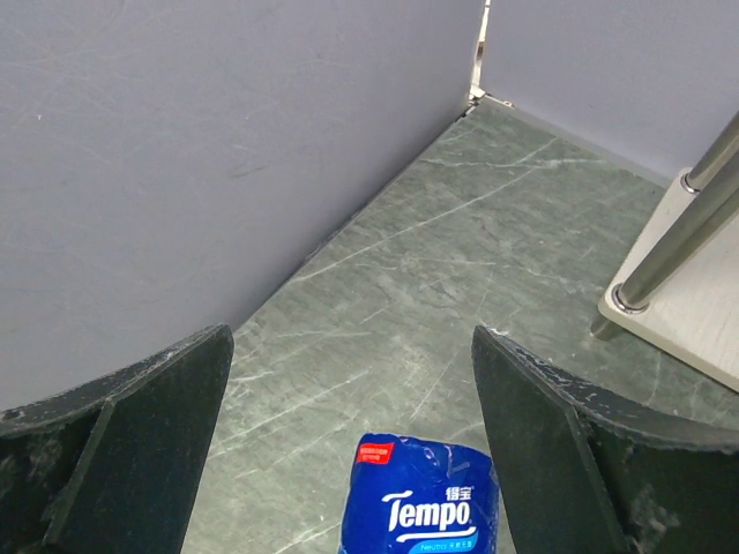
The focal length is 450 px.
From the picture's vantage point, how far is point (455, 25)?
51.6 cm

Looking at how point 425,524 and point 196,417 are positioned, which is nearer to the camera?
point 196,417

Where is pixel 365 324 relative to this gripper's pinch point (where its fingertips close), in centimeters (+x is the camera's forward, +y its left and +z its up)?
(31.1, 0.4, -2.7)

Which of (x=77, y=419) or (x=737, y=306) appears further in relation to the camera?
(x=737, y=306)

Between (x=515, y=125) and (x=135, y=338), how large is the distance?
511mm

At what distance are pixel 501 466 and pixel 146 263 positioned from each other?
0.32 meters

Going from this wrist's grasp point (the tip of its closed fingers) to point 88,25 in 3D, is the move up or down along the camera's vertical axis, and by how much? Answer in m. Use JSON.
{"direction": "up", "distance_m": 0.152}

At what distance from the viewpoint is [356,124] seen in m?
0.47

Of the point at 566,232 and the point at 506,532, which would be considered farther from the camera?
the point at 566,232

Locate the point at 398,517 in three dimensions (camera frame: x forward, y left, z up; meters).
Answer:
(0.279, -0.019, -0.148)

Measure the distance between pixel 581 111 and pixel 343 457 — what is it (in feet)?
1.64

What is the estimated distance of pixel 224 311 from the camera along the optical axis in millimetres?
467

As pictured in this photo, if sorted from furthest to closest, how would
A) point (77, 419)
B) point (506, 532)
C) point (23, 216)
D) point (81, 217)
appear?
1. point (506, 532)
2. point (81, 217)
3. point (23, 216)
4. point (77, 419)

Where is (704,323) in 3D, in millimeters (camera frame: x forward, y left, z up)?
(371, -279, -36)

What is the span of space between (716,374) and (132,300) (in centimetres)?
47.3

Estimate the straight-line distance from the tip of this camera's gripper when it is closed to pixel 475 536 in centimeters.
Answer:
20.1

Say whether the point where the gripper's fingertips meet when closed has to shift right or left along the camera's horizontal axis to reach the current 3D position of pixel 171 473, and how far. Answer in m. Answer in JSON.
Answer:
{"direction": "left", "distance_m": 0.046}

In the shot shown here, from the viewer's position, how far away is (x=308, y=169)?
1.469 ft

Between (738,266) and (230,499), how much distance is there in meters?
0.49

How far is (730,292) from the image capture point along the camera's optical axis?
1.258 feet

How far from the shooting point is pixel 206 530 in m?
0.38

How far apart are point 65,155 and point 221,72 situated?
0.11 metres

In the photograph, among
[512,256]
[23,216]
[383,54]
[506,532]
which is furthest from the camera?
[512,256]

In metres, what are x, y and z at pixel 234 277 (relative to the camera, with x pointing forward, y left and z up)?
(0.451, 0.133, 0.002)

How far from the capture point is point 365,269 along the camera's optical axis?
0.49 meters

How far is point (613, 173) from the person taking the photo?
0.54 meters

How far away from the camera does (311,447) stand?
40.3 centimetres
